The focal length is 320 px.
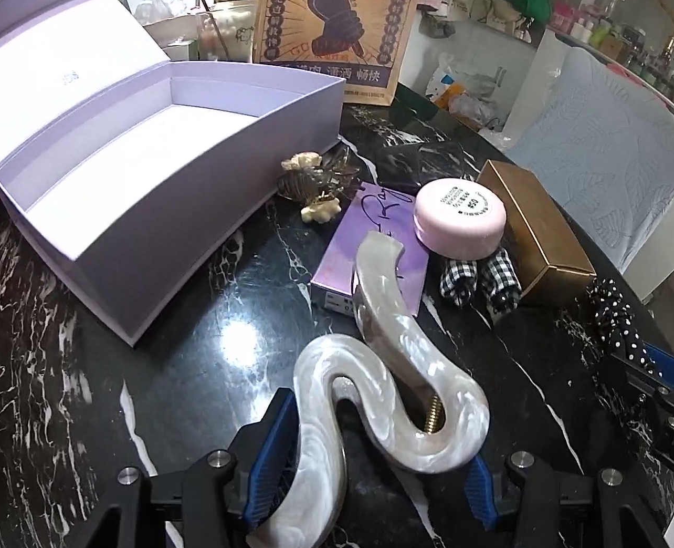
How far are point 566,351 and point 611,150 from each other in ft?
2.293

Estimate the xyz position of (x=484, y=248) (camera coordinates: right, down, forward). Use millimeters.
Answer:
(74, -14, 150)

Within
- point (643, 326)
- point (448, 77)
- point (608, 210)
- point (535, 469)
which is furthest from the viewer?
point (448, 77)

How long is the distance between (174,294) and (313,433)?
0.107 m

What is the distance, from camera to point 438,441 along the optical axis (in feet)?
0.262

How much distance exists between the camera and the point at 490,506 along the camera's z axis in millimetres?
55

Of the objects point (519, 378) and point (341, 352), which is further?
point (519, 378)

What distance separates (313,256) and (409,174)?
0.117m

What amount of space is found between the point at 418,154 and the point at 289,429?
0.807ft

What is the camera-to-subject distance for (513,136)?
143.4cm

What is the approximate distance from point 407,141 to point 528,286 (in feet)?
0.615

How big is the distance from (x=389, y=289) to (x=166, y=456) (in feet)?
0.368

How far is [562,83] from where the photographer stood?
55.3 cm

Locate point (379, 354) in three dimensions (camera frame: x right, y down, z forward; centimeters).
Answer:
(1.5, 2.8, 10.9)

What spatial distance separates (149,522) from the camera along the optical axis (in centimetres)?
5.1

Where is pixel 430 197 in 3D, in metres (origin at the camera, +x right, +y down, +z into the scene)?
(0.047, -0.041, 0.159)

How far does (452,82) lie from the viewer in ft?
5.498

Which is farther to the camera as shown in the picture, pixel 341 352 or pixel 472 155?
pixel 472 155

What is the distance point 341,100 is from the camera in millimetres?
230

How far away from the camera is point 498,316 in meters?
0.162

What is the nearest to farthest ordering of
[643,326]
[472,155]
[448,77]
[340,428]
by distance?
[340,428], [643,326], [472,155], [448,77]

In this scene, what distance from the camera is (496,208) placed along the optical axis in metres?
0.151

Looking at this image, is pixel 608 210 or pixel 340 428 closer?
pixel 340 428
